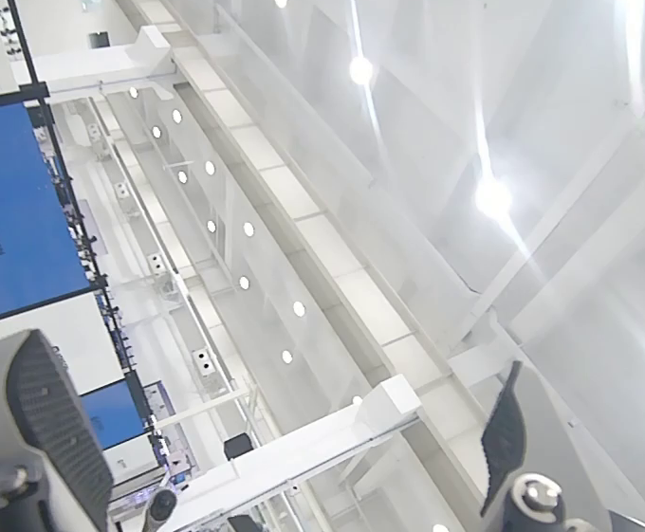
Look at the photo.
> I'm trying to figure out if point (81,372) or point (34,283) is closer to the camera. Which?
point (34,283)
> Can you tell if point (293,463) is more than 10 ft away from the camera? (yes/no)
yes
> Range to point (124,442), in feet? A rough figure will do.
16 ft
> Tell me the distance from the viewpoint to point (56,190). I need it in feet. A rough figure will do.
8 ft
